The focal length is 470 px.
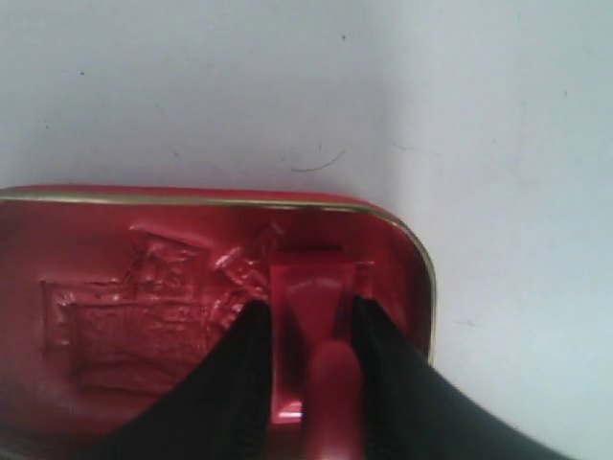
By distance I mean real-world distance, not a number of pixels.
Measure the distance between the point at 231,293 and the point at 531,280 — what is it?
0.330 feet

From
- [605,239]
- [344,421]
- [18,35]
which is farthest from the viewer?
[605,239]

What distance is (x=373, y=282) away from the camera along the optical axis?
0.15 meters

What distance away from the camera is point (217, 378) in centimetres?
8.0

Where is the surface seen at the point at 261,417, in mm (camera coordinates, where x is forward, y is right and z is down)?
(101, -9, 44)

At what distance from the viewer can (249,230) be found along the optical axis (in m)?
0.14

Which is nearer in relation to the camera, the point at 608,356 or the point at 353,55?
the point at 353,55

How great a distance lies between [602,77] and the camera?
152 mm

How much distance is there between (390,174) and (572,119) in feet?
0.20

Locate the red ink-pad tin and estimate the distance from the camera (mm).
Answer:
[144, 287], 142 mm

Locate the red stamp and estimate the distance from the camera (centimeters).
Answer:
[308,307], 11.1 centimeters

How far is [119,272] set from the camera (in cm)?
14.0

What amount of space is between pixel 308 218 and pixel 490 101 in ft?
0.22

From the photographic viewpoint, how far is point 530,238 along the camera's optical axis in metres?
0.16

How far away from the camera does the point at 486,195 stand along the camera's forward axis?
15.5 centimetres

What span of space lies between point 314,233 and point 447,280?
0.163ft

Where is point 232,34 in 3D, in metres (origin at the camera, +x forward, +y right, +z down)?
(0.140, -0.021, -0.051)

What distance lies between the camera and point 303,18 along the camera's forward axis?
0.14 meters
